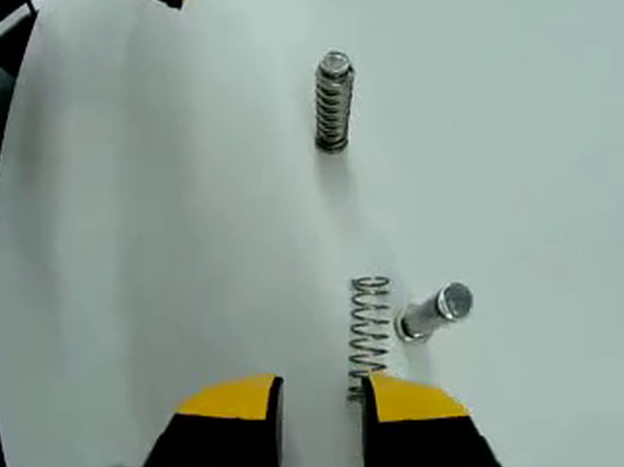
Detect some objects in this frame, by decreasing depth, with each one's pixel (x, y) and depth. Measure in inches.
1. metal spring: [370, 325], 6.5 in
2. metal spring: [335, 71], 6.0 in
3. silver metal pin: [452, 303], 4.4 in

